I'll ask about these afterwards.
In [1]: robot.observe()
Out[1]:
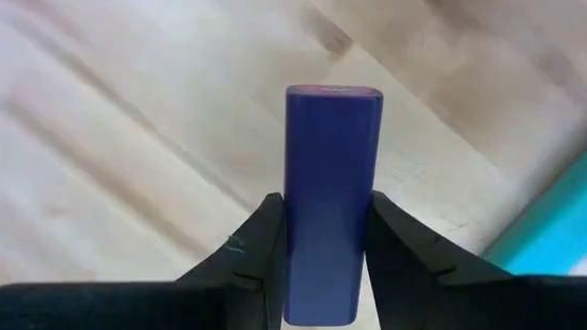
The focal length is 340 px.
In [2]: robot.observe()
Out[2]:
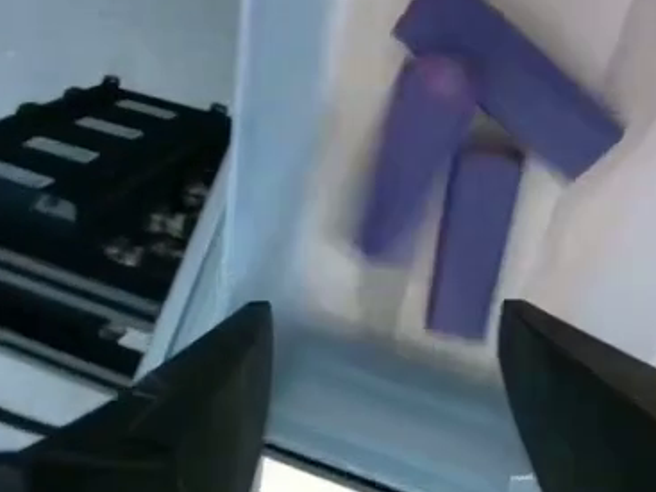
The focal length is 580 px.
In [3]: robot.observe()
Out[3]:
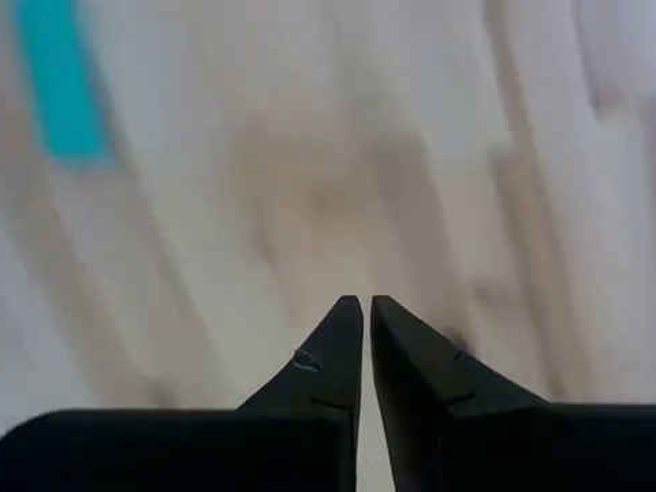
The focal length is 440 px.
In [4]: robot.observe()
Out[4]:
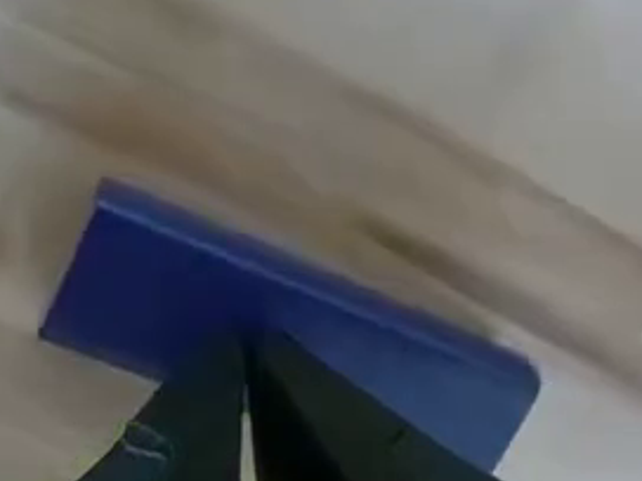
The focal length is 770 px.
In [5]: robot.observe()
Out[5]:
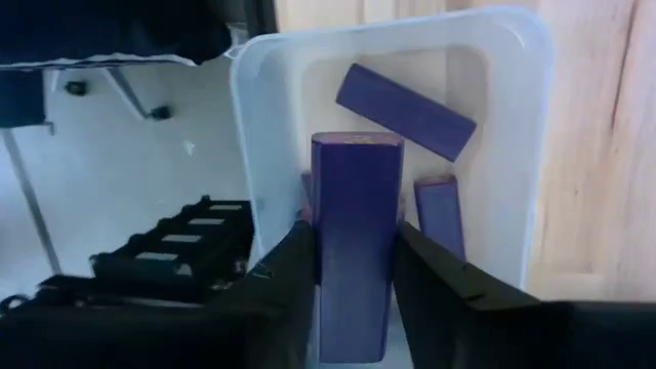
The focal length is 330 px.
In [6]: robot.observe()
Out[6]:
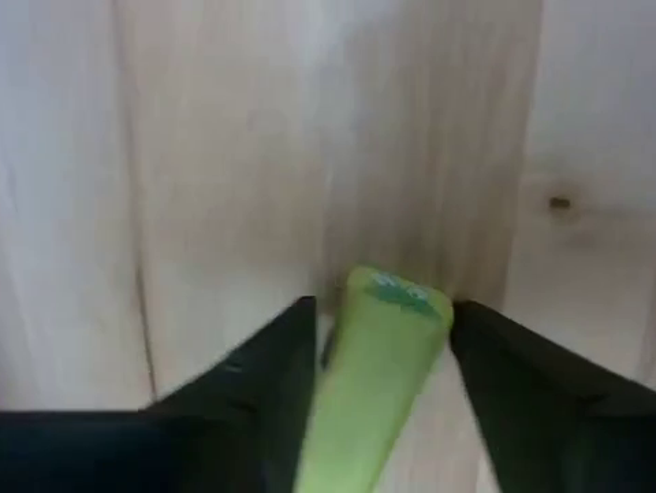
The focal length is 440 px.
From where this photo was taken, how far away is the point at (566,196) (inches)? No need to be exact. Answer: 3
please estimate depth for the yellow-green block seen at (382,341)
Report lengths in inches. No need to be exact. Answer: 3
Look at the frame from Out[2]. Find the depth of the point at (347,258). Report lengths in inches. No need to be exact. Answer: 9
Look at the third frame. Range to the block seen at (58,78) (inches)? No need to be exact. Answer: 8
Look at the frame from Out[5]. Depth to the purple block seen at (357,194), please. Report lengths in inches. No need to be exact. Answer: 4
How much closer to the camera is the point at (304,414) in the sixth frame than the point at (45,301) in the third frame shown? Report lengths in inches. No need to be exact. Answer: 6
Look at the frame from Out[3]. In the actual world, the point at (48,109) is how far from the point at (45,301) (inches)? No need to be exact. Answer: 4
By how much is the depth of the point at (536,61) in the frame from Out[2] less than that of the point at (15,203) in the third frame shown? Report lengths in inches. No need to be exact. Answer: 2
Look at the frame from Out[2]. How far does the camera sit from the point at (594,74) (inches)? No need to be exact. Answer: 7
